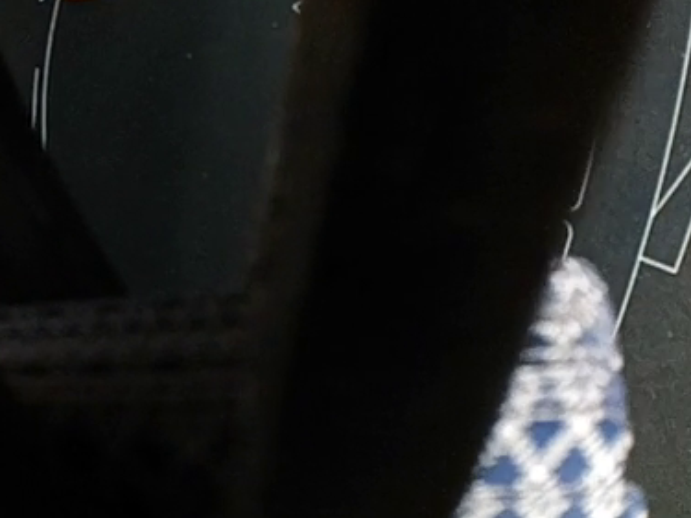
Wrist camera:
The z-distance from the camera to the spot at pixel (x=618, y=281) is 0.166 m.
The spot at pixel (x=690, y=93) appears at a camera distance of 0.157 m.
Between the spot at pixel (x=518, y=483) and the spot at pixel (x=680, y=257), the one that comes first in depth is the spot at pixel (x=518, y=483).
The spot at pixel (x=618, y=281) and the spot at pixel (x=690, y=93) sit about 0.058 m from each other.
The range from the camera to the spot at pixel (x=56, y=24) is 0.225 m.
The segment joining the spot at pixel (x=56, y=24) and the spot at pixel (x=551, y=456) has a length of 0.255 m.
A straight line from the spot at pixel (x=614, y=229) to the spot at pixel (x=518, y=483) would be 0.149 m long.
The spot at pixel (x=614, y=229) lies at roughly 0.166 m from the camera.
